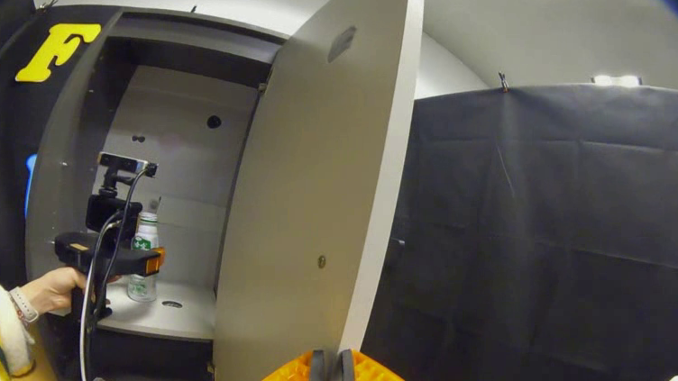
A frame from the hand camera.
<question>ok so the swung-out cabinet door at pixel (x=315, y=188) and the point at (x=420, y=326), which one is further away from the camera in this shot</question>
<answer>point at (x=420, y=326)</answer>
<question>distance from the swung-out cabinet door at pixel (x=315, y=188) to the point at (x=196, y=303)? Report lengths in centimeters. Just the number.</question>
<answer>47.7</answer>
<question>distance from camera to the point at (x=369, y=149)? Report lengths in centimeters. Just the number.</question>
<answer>15.7</answer>
